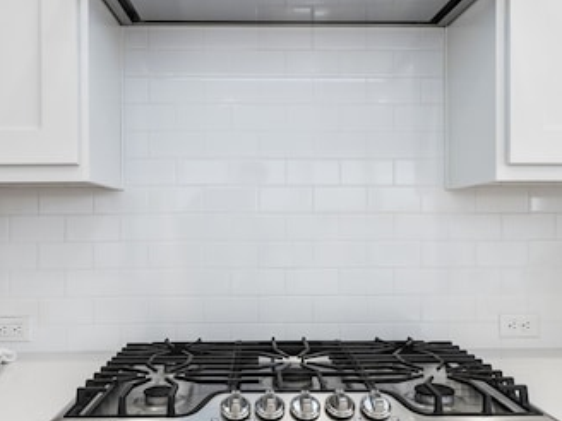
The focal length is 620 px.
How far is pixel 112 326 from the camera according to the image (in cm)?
177

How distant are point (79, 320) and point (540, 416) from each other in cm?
123

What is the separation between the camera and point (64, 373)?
5.00ft

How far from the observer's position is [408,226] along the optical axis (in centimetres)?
181

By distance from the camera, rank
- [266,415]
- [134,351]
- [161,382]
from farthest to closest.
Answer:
[134,351] → [161,382] → [266,415]

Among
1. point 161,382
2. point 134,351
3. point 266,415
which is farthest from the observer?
point 134,351

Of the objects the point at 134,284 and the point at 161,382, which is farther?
the point at 134,284

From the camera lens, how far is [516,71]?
144cm

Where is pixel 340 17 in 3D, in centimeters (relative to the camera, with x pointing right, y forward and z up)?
(16, 177, 54)

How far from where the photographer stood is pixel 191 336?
5.82ft

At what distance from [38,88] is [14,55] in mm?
89

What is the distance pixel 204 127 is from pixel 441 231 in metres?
0.75

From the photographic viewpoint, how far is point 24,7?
140cm

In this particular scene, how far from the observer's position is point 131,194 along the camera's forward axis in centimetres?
177

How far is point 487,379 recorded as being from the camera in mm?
1331

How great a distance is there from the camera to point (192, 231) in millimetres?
1781

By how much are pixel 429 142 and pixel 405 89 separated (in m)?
0.17

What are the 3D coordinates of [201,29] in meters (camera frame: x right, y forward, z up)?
(-0.23, 1.79, 0.51)

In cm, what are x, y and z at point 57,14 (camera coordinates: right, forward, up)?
(-50, 140, 44)

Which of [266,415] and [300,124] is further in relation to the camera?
[300,124]

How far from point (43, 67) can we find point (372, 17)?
90 centimetres

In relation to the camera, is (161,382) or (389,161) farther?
(389,161)

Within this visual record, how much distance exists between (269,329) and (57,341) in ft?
2.01
